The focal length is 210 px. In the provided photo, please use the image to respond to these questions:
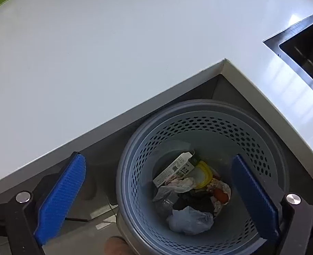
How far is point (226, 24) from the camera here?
33.9 cm

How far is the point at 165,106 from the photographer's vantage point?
1.107ft

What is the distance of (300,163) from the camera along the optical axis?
0.268 meters

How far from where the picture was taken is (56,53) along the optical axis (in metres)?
0.315

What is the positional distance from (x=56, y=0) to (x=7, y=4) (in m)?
0.209

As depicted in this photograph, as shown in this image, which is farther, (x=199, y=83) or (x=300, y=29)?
(x=300, y=29)

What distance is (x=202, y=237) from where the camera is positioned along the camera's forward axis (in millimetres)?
383

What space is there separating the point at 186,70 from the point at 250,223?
0.931 ft

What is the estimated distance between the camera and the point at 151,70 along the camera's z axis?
29.2 centimetres

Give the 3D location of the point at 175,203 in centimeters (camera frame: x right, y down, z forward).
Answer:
(4.3, 18.0, 47.4)

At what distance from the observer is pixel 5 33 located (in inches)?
13.99

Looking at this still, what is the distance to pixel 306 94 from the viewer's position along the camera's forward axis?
0.269 m

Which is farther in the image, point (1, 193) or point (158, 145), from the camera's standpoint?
point (158, 145)

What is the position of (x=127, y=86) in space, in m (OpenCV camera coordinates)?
(-0.039, -0.056, 0.281)

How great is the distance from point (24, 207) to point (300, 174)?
348 millimetres

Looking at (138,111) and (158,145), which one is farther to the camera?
(158,145)

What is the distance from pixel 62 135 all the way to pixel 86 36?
187mm
